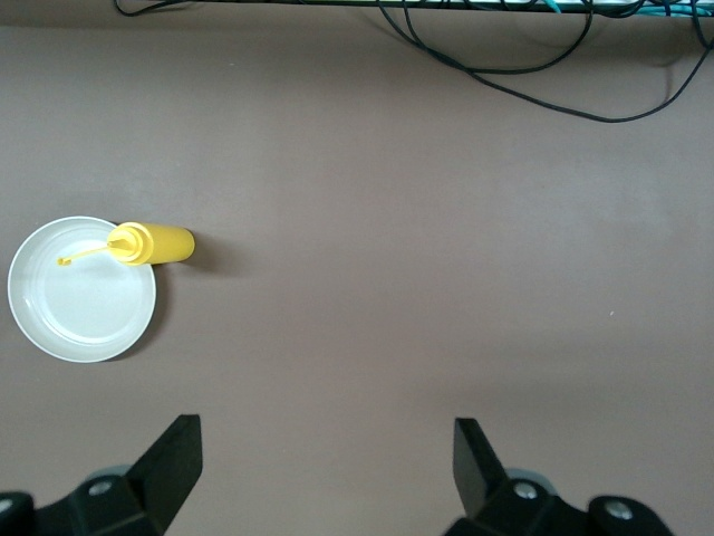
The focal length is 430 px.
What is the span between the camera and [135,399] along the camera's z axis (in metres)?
0.614

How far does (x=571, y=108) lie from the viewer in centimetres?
60.3

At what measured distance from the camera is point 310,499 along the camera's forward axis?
24.62 inches

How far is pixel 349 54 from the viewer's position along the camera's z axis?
1.950 ft

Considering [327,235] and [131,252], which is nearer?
[131,252]

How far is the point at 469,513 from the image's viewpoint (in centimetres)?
12.6

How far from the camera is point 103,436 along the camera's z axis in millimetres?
616

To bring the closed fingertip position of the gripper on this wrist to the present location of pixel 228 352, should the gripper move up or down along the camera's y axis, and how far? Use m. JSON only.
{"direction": "down", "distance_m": 0.057}

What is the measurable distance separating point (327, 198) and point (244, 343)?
23.6 centimetres

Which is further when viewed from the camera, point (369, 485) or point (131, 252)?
point (369, 485)

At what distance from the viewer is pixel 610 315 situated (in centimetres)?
61.8

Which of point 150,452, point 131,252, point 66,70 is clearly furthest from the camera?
point 66,70

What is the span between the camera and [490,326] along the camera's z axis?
616 millimetres

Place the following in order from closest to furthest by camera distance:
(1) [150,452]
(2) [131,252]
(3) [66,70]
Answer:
(1) [150,452], (2) [131,252], (3) [66,70]

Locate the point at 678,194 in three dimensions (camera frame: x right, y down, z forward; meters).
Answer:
(0.456, -0.107, 0.611)

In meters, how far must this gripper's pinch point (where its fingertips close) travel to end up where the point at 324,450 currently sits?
0.502

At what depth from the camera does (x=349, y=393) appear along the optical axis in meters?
0.618

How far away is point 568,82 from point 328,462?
0.640 m

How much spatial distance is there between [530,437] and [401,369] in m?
0.215

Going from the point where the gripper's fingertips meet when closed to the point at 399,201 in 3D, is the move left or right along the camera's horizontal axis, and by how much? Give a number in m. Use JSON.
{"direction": "right", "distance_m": 0.067}

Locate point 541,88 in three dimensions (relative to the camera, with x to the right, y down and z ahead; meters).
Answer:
(0.255, -0.254, 0.601)

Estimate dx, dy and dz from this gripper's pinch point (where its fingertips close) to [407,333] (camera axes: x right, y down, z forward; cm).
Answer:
(7.9, 3.0, 45.1)

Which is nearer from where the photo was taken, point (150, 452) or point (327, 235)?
point (150, 452)

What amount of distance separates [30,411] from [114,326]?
17.8 centimetres

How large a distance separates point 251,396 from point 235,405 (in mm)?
26

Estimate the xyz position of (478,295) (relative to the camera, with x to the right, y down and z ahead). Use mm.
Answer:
(168, 36, 613)

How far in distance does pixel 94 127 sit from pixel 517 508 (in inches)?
27.13
